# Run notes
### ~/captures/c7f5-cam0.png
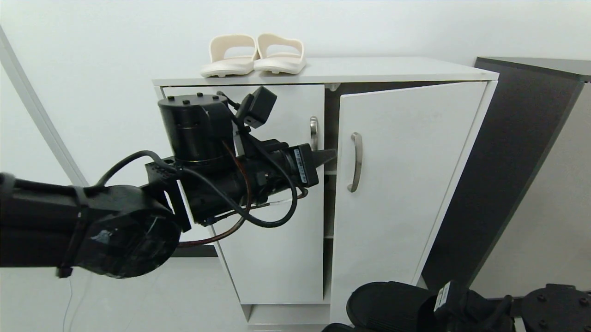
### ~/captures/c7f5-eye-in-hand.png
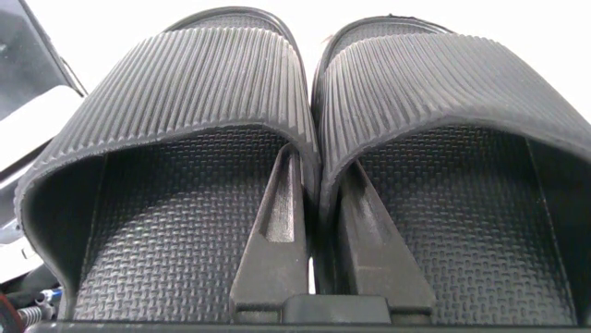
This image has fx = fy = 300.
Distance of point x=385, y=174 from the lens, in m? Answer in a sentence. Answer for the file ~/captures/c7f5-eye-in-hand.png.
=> The camera is separated from point x=385, y=174 by 0.115 m.
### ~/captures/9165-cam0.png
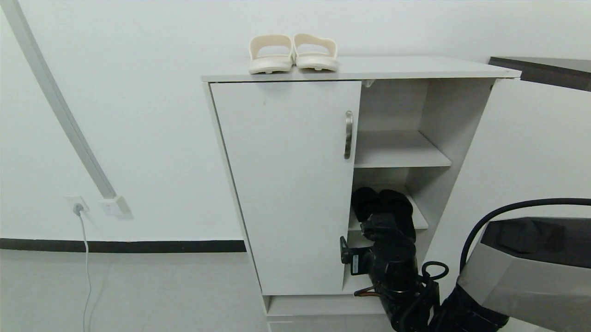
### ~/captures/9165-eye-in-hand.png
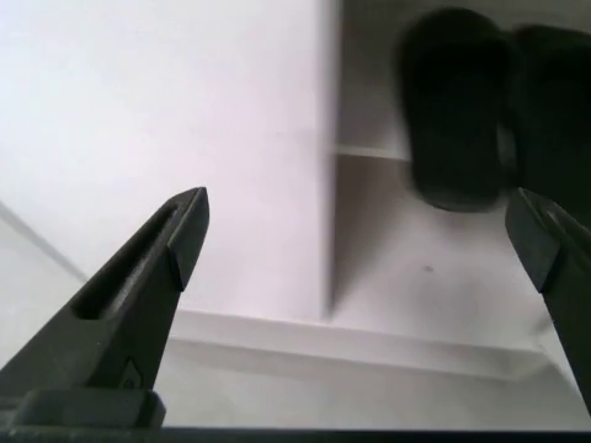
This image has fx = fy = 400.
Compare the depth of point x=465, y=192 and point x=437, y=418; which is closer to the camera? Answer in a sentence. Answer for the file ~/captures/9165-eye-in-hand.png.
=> Weighing point x=465, y=192 against point x=437, y=418 for camera distance, the nearer is point x=465, y=192.
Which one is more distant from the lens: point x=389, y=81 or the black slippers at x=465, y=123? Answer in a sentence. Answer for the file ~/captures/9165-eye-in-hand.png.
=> Of point x=389, y=81 and the black slippers at x=465, y=123, the one with the larger depth is point x=389, y=81.
